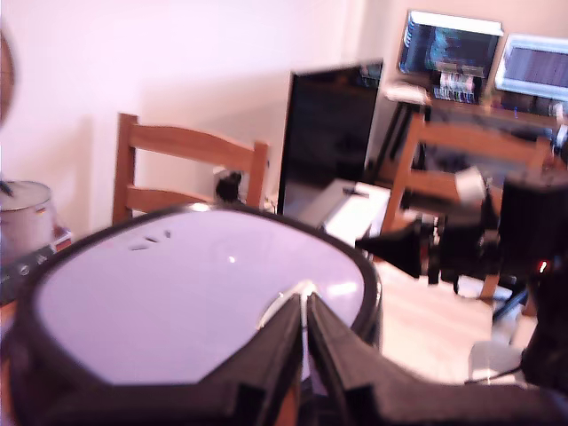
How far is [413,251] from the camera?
1.509 feet

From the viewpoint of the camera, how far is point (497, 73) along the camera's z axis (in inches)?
91.04

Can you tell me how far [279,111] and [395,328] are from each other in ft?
3.243

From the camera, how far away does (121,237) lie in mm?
304

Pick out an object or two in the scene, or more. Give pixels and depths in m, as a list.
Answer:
- lid [195,302]: 0.247 m

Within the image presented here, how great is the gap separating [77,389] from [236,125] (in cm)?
119.4

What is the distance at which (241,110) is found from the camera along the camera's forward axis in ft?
4.342

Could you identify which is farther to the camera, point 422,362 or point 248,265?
point 422,362

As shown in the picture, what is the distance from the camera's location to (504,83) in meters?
2.312

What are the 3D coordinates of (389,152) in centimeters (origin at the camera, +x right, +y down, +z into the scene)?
(60.8, -35.4, 239.1)

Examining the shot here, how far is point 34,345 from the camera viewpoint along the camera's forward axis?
0.662 feet

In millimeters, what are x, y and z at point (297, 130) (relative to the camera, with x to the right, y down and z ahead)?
(28, -209, 1024)

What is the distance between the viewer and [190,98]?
3.567ft

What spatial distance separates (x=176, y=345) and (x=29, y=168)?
69.0 cm

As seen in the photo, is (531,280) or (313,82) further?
(313,82)

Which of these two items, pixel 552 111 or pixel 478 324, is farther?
pixel 552 111

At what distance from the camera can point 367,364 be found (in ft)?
0.280

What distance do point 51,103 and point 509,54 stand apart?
237.7cm
